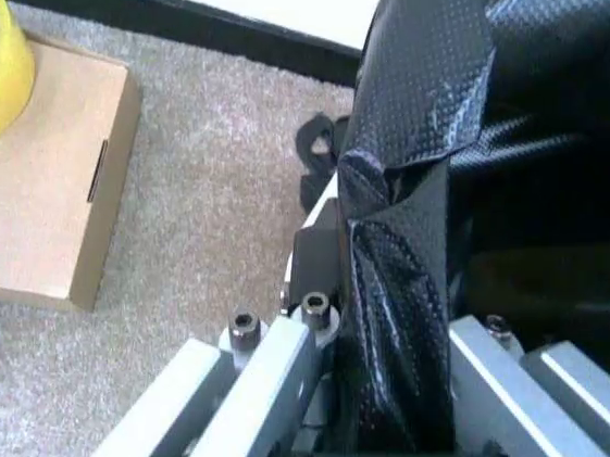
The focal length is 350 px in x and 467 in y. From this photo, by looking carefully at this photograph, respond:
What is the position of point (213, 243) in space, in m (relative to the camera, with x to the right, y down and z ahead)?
(-0.101, 0.013, 0.394)

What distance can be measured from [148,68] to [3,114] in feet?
0.512

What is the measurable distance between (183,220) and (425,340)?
0.353 m

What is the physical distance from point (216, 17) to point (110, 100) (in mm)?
146

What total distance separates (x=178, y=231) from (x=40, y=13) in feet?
0.856

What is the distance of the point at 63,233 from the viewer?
1.007 ft

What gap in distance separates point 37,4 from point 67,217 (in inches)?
9.40

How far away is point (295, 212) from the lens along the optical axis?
0.426 metres

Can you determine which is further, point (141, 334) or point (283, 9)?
point (283, 9)

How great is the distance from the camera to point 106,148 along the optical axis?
1.101ft

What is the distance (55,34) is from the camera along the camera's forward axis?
415 millimetres

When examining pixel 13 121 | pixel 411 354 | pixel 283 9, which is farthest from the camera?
pixel 283 9

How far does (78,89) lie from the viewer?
0.344 metres

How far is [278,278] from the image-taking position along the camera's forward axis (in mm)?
400

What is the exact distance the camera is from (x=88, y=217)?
0.316 meters

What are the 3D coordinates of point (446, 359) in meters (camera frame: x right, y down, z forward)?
(0.032, 0.023, 0.080)

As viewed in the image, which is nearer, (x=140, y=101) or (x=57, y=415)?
(x=57, y=415)

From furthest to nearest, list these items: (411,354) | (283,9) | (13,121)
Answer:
(283,9) > (13,121) > (411,354)

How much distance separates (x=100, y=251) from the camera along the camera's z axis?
34.7cm

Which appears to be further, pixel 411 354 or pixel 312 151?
pixel 312 151

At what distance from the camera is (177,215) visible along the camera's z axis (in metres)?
0.393

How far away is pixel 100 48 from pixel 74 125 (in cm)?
12.7

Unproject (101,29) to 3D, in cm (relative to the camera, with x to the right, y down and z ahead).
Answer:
(-24.8, -18.2, 42.9)
